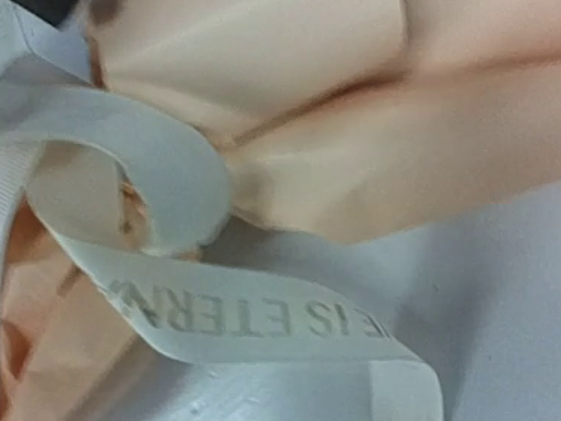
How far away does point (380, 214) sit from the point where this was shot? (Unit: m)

0.129 metres

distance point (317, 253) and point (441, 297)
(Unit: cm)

4.5 centimetres

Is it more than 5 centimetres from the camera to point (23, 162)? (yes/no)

yes

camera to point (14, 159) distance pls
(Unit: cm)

10.4 centimetres

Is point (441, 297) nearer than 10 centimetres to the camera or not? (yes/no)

no

